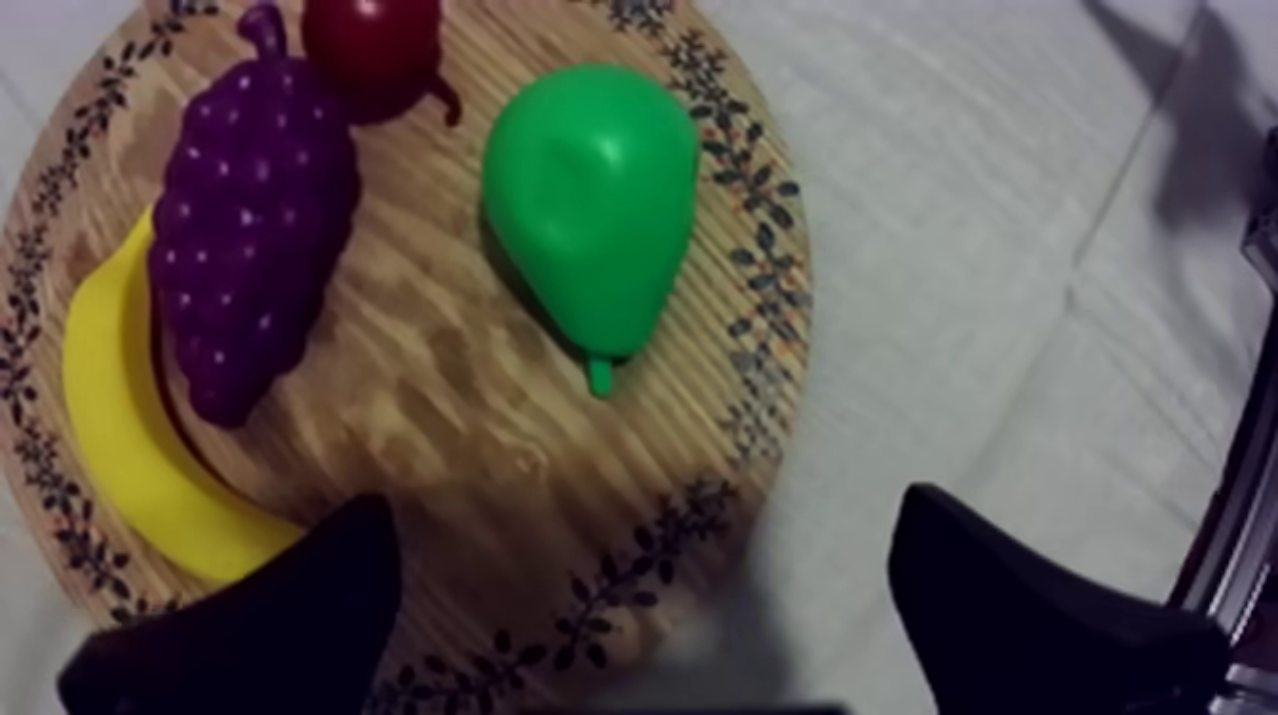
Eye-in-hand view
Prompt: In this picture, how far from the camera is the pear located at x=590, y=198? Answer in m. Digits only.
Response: 0.197

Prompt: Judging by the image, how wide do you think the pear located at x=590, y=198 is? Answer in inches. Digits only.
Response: 2.4

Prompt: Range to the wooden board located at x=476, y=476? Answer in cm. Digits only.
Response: 24.4

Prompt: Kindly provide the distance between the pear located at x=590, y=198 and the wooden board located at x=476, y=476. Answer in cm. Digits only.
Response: 10.4

